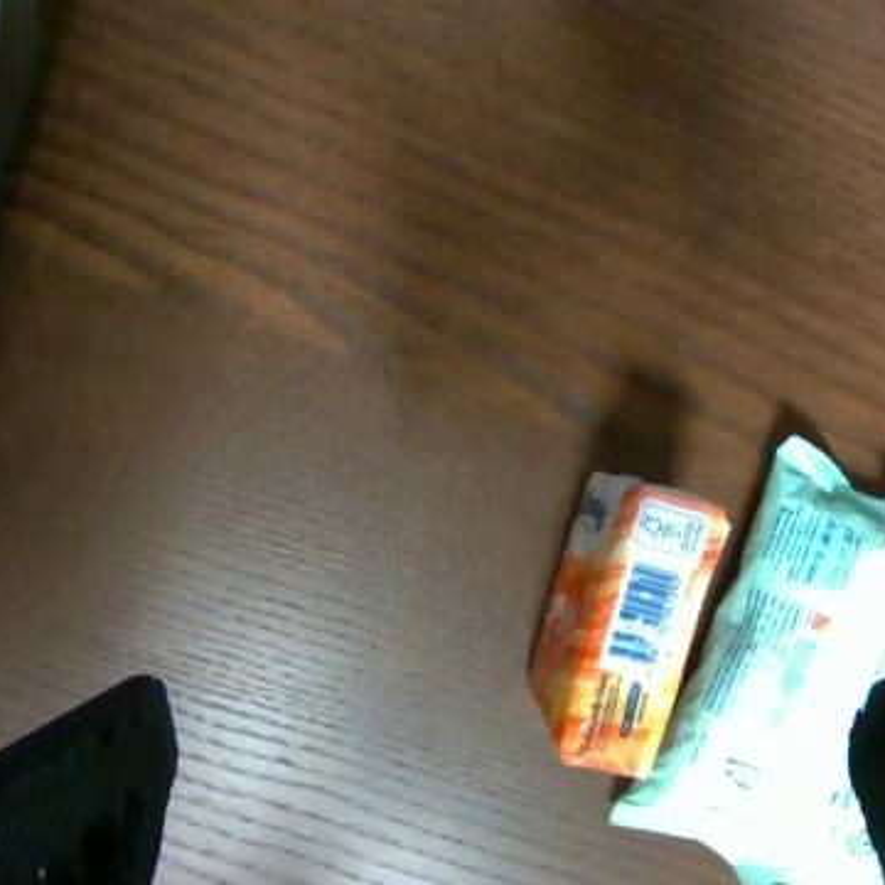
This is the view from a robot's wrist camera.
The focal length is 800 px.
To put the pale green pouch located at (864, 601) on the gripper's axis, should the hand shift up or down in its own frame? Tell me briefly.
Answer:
It's down in the gripper's frame.
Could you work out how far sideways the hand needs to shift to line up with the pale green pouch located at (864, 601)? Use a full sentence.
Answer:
For the fingers to line up with the pale green pouch located at (864, 601), the hand should shift 10.5 cm to the right.
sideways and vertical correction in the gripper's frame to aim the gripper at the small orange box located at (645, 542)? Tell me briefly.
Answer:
Shift 3.5 cm to the right and 4.0 cm down.
